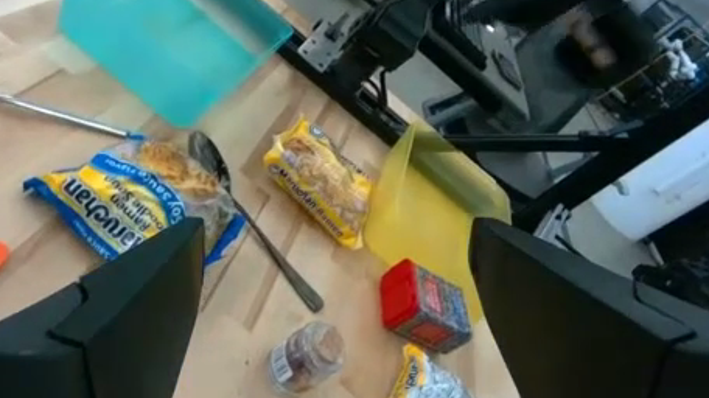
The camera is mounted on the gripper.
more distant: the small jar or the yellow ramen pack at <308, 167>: The yellow ramen pack
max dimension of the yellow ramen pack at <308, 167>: 0.130 metres
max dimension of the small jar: 0.062 metres
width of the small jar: 0.038 metres
